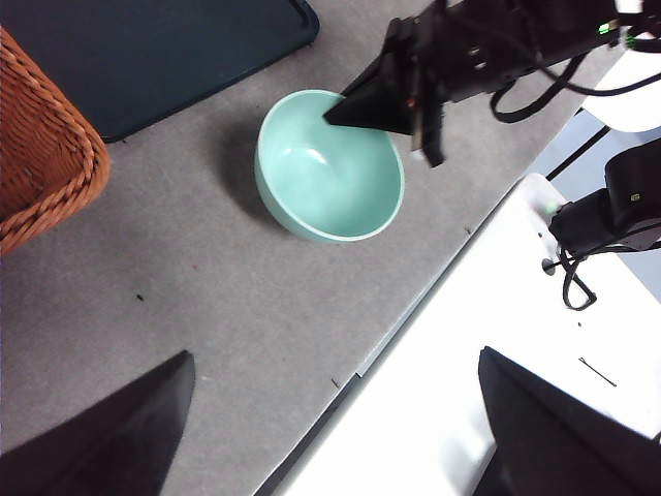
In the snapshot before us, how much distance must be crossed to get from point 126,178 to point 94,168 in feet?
0.226

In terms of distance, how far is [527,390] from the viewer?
0.312 ft

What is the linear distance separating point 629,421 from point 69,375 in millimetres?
525

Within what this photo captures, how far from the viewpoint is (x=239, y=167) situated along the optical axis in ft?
1.293

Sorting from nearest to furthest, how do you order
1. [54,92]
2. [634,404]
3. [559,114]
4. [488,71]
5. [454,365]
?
[54,92] < [488,71] < [454,365] < [634,404] < [559,114]

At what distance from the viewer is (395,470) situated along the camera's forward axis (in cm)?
36.7

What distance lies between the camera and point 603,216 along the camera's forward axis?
47.7 centimetres

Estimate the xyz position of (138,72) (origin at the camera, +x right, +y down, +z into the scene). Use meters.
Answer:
(-0.160, -0.141, 0.378)

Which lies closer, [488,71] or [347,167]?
[488,71]

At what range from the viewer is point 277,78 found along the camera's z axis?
442 millimetres

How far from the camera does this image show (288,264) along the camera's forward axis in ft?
1.266

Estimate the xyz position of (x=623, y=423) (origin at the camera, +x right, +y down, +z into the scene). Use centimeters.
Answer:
(29.7, 18.2, 49.1)

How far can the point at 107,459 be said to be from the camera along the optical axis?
0.276 feet

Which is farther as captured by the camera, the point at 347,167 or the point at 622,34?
the point at 347,167

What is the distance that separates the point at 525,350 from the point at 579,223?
153mm

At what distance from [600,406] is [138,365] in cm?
44.4

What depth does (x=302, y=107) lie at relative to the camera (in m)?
0.373

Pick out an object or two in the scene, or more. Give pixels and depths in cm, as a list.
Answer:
- basket (42, 154): 30.2 cm
- bowl (331, 164): 41.7 cm
- dark flat tray (156, 53): 39.1 cm
